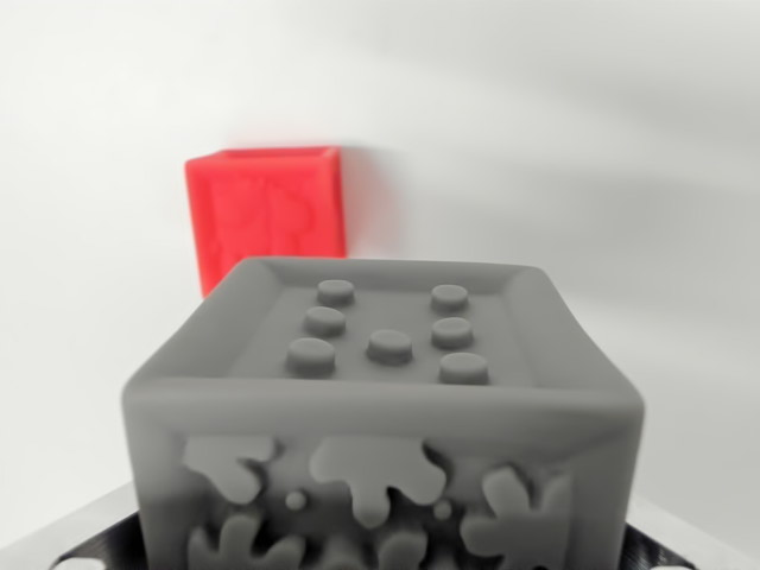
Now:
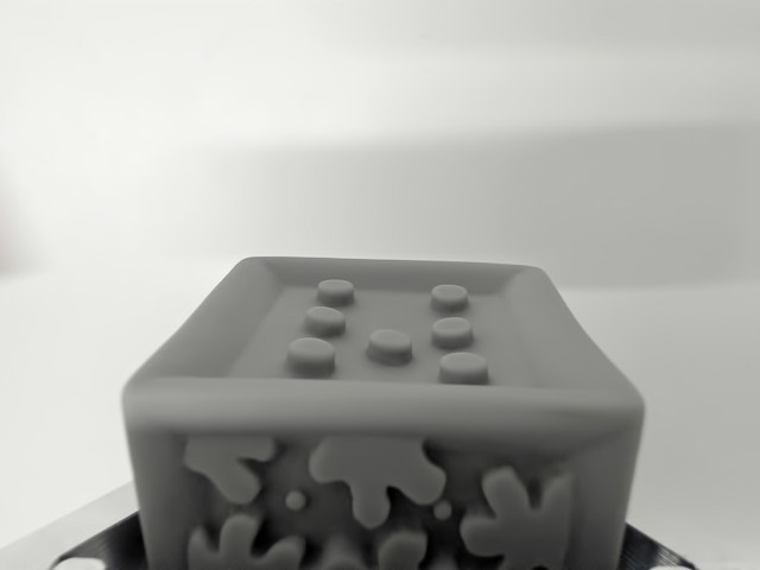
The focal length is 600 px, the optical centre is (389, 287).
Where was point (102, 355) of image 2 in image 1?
hidden
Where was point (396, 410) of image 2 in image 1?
moved
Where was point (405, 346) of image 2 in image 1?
moved
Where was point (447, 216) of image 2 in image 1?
[735, 309]
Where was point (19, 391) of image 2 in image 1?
hidden
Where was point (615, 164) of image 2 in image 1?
out of view
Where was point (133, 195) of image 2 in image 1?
[504, 230]
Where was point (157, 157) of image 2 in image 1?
[535, 207]
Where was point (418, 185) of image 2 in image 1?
[723, 280]
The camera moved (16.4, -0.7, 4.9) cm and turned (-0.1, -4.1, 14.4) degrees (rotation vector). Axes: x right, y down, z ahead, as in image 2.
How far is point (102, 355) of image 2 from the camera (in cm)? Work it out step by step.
In image 1: hidden, so can't triangulate
Estimated depth ≈ 25.0 cm
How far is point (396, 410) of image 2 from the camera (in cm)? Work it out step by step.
In image 1: it moved, so can't triangulate
Estimated depth ≈ 7.0 cm
